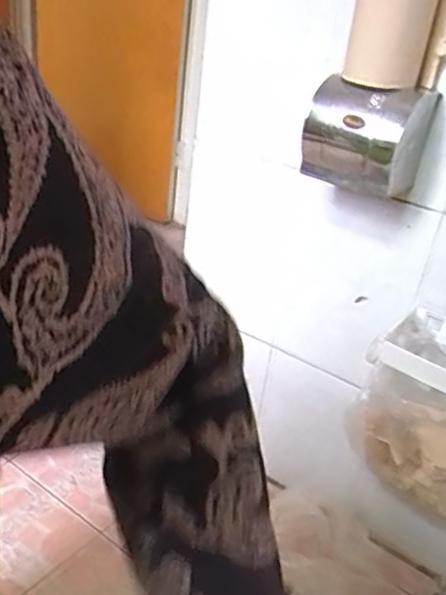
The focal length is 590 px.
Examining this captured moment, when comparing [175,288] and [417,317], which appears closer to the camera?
[175,288]

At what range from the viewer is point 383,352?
0.768m

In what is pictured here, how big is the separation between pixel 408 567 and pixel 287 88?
0.776 m

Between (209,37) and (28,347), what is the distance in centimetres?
80.9

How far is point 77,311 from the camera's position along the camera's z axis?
0.901ft

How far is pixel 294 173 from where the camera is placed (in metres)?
0.883

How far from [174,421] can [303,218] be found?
604 mm

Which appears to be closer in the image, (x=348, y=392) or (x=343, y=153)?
(x=343, y=153)

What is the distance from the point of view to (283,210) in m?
0.925

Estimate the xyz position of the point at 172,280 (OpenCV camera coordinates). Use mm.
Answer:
(-30, -10, 348)

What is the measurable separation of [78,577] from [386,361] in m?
0.571

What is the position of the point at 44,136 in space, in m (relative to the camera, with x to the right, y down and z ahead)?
(-0.071, -0.064, 0.239)

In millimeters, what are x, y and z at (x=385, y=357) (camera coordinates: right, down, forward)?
(211, 78, 764)

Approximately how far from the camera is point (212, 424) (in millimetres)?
357

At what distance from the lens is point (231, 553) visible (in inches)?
13.76

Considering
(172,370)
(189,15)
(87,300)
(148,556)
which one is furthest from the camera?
(189,15)

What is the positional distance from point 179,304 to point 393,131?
47.1 cm

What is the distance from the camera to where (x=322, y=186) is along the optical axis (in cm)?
85.8

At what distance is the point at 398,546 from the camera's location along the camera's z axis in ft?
3.155

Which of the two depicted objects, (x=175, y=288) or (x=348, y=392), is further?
(x=348, y=392)

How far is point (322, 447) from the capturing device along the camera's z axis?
39.42 inches

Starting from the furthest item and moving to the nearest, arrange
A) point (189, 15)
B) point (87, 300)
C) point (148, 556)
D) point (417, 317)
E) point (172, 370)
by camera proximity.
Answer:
point (189, 15)
point (417, 317)
point (148, 556)
point (172, 370)
point (87, 300)

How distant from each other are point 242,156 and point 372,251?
0.848ft
